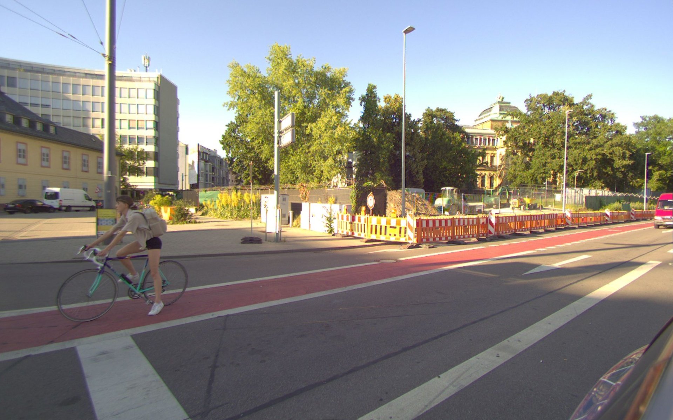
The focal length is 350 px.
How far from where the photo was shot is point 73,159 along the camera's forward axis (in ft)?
166

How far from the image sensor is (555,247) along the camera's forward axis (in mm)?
12266

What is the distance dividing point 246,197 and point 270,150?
24627 mm

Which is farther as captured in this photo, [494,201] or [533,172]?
[533,172]

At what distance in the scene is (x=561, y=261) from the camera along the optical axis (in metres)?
9.19

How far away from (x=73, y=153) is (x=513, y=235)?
57737mm

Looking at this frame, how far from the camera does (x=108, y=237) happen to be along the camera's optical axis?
485 cm

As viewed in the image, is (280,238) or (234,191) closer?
(280,238)

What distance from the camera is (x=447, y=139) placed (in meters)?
55.7

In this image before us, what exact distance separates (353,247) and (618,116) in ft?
260

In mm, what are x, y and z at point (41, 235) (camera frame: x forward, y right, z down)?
(15993, -13360, 1278)

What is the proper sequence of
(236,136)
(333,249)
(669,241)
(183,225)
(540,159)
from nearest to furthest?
(333,249) < (669,241) < (183,225) < (236,136) < (540,159)

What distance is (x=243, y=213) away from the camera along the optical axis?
2682 cm

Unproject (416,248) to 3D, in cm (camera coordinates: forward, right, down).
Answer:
(1235, 301, 146)

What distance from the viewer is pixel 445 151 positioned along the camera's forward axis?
55.7 m

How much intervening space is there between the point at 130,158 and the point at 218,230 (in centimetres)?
5839

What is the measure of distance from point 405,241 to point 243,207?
15.4 meters

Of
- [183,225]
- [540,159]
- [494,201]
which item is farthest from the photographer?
[540,159]

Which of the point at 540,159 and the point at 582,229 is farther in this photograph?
the point at 540,159

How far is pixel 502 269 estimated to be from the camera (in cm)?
811

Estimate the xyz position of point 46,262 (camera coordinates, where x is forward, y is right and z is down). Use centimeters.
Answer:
(919, -753, 143)

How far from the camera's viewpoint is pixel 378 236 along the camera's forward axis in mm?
14181

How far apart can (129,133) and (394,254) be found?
78507 mm
